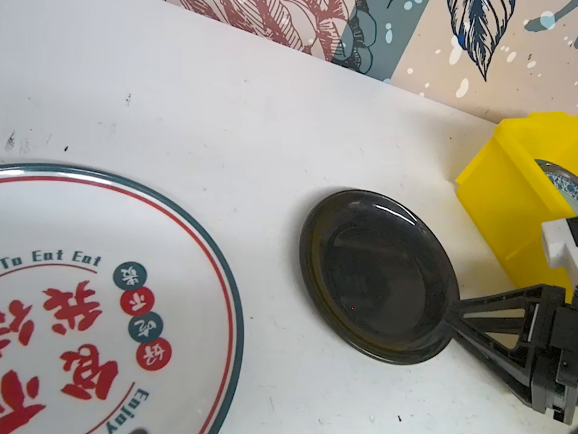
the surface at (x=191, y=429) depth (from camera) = 23.3cm.
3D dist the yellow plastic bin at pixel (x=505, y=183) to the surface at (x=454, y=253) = 8.7cm.
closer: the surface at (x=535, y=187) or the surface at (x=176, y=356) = The surface at (x=176, y=356).
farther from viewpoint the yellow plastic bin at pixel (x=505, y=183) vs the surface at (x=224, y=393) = The yellow plastic bin at pixel (x=505, y=183).
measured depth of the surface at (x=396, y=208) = 38.5cm.
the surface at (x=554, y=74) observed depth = 55.7cm.
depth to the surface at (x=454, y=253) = 40.2cm.
